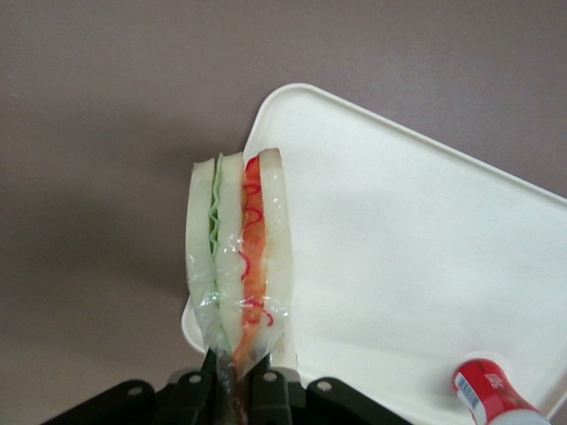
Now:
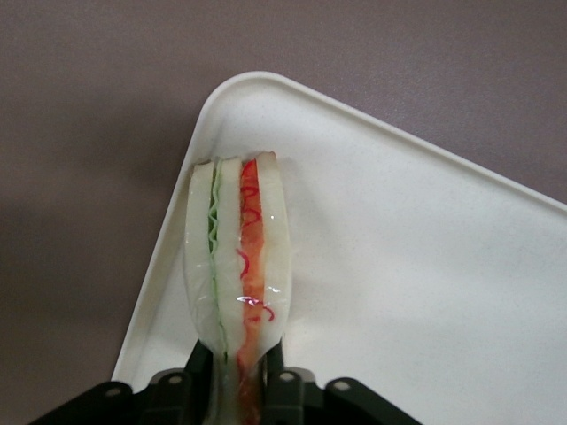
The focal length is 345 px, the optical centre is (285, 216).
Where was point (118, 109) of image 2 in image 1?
[202, 109]
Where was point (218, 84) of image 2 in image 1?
[269, 92]
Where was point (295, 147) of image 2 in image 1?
[320, 134]
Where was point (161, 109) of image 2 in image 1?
[231, 109]
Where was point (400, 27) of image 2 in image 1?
[391, 54]
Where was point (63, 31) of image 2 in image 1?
[169, 59]
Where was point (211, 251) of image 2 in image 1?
moved
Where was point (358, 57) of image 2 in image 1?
[363, 74]
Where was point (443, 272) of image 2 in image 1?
[423, 222]
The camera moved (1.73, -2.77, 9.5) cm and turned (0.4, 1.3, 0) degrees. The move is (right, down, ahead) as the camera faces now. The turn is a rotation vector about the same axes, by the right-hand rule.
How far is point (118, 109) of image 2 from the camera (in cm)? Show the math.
Same point in image 1: (202, 109)
Lens distortion: small
With the camera's turn undone = (202, 109) rotated by (-0.4, -1.3, 0) degrees = (194, 111)
Disparity in x = 194 − 118 = 76 px
Pixels from centre = 194 − 285 = -91 px
Depth = (focal length × move right − pixels from centre × move ahead) / disparity = (345 × 1.73 − (-91) × 9.5) / 76 = (596.85 − (-864.5)) / 76 = 1461.35 / 76 = 19.2 cm
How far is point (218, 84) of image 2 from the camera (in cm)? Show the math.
Same point in image 1: (269, 92)
Lens distortion: small
With the camera's turn undone = (269, 92) rotated by (-0.4, -1.3, 0) degrees = (261, 95)
Disparity in x = 261 − 218 = 43 px
Pixels from centre = 261 − 285 = -24 px
Depth = (focal length × move right − pixels from centre × move ahead) / disparity = (345 × 1.73 − (-24) × 9.5) / 43 = (596.85 − (-228)) / 43 = 824.85 / 43 = 19.2 cm
